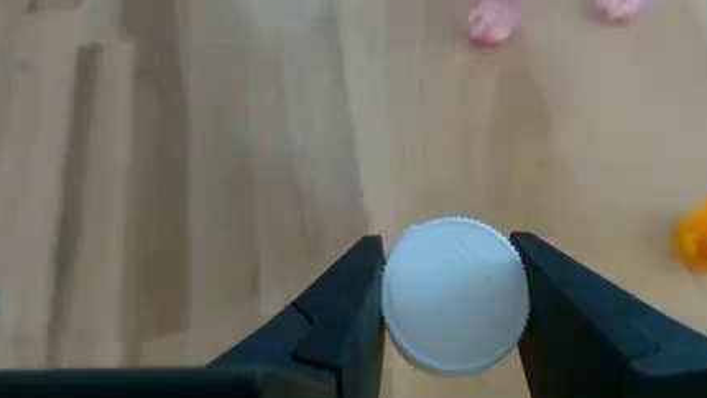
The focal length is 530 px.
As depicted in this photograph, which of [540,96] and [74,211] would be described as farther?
[74,211]

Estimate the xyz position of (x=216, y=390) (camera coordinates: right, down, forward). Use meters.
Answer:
(-0.009, 0.013, 0.037)

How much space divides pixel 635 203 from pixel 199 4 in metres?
0.367

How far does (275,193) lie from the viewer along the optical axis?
1.200ft

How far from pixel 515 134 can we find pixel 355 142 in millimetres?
64

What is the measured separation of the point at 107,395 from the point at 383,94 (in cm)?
19.0

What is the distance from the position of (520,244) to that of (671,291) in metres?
0.118

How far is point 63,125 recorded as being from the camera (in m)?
0.399

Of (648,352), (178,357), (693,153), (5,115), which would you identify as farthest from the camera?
(5,115)

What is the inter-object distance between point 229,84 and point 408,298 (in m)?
0.342

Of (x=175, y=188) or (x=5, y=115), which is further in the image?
(x=5, y=115)

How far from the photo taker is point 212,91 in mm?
399

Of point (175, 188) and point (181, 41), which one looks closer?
point (175, 188)

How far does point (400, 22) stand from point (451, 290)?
0.552 ft

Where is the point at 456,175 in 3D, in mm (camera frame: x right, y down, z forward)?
(40, -9, 202)

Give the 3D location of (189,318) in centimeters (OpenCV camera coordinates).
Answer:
(-9.9, 7.2, 34.1)

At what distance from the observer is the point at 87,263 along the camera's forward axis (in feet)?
1.179

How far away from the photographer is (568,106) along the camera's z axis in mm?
209

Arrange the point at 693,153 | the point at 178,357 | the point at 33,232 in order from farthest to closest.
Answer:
the point at 33,232
the point at 178,357
the point at 693,153

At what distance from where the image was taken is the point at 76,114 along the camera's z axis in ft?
1.318

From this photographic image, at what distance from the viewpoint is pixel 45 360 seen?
340mm

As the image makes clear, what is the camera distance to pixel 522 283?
0.089 metres

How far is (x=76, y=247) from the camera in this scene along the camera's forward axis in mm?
364
